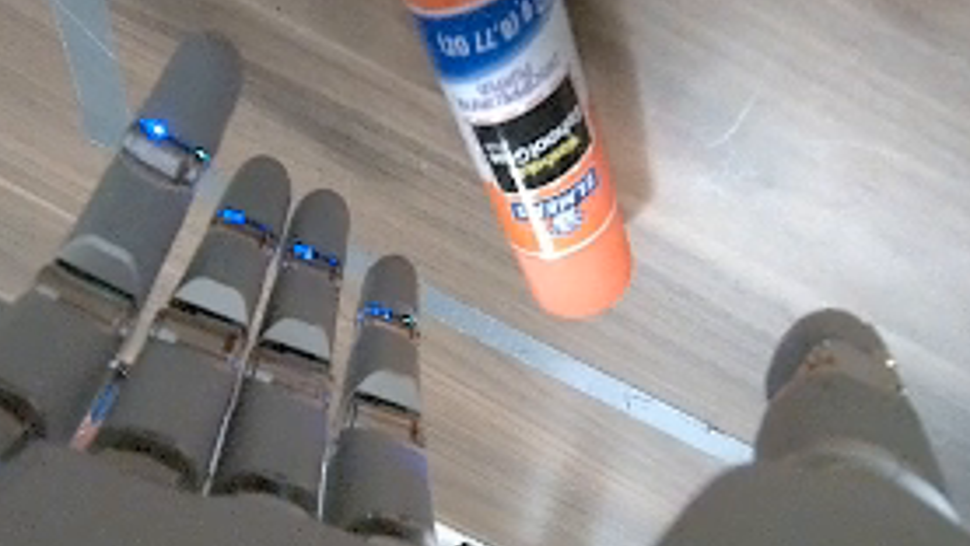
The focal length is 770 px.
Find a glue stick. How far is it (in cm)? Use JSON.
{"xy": [502, 61], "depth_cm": 13.7}
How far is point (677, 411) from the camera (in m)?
0.261
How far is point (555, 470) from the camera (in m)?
0.348
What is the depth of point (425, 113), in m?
0.194
